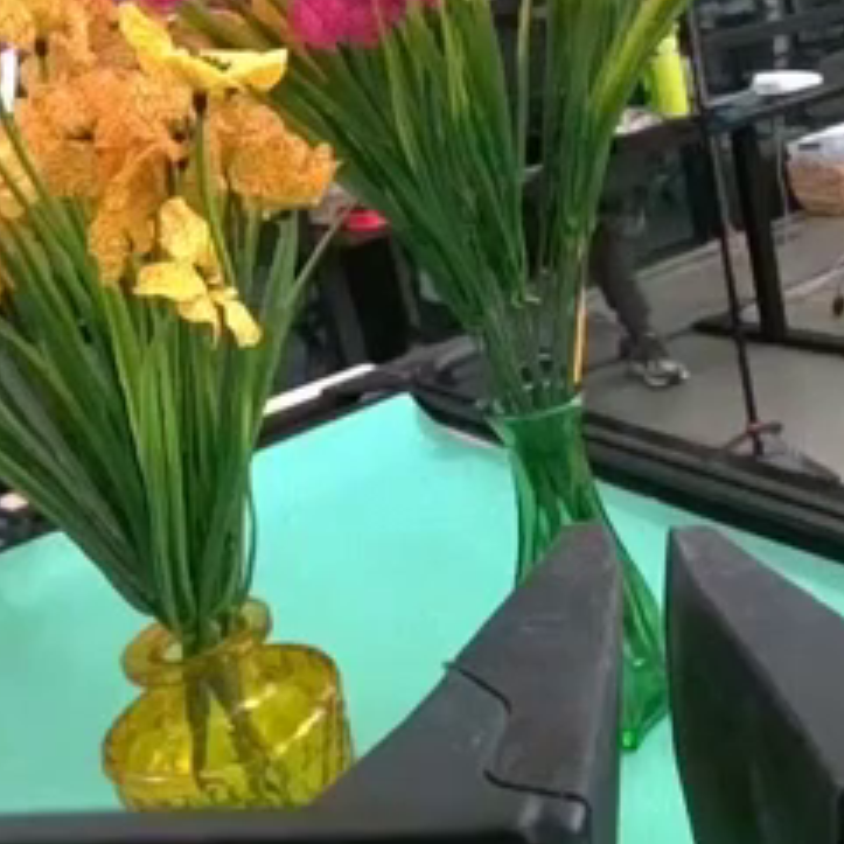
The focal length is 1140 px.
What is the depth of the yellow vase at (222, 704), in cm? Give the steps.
Real size ~ 6.6 cm
Endpoints: (122, 707), (346, 701)
Size in the image = sqrt((346 - 122)**2 + (707 - 701)**2) = 224 px
Distance = focal length * real size / size in the image = 1140 * 6.6 / 224 = 33.6 cm
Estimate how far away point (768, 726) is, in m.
0.07
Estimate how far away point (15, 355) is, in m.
0.31
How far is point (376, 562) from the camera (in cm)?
59.1
